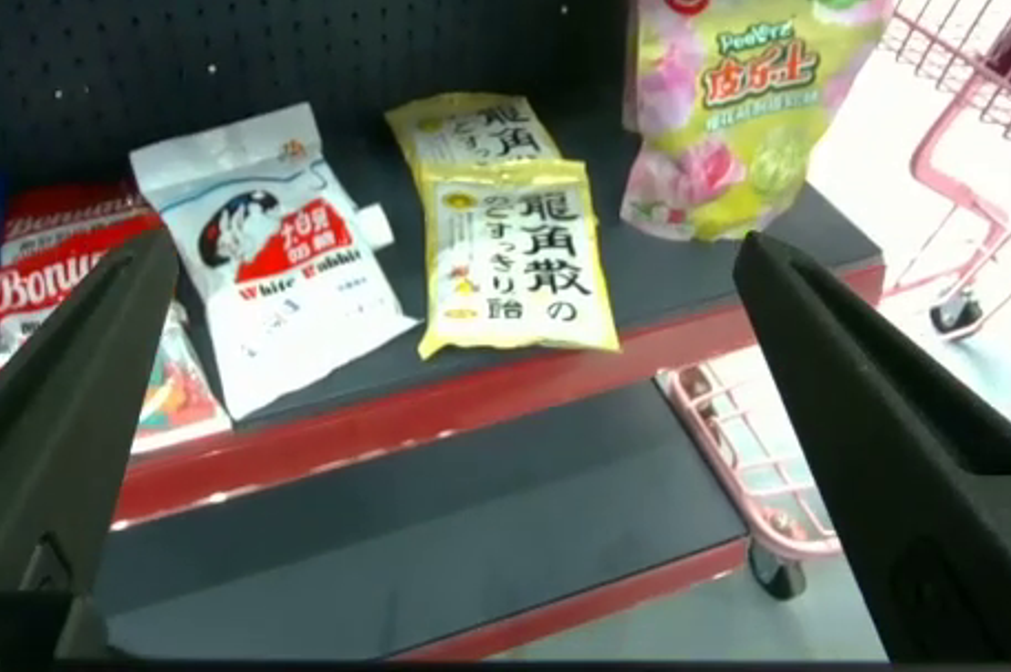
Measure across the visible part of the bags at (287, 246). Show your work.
True size ~ 14.2 cm
Edges: (192, 283), (378, 212)
Size in the image = sqrt((378 - 192)**2 + (283 - 212)**2) = 199 px
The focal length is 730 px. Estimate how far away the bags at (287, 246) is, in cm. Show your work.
Depth = focal length * true size / size in the image = 730 * 14.2 / 199 = 52.1 cm
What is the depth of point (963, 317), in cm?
112.0
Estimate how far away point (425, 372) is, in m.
0.481
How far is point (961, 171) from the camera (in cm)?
90.0
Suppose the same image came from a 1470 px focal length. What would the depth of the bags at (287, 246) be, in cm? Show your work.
Depth = focal length * true size / size in the image = 1470 * 14.2 / 199 = 104.9 cm
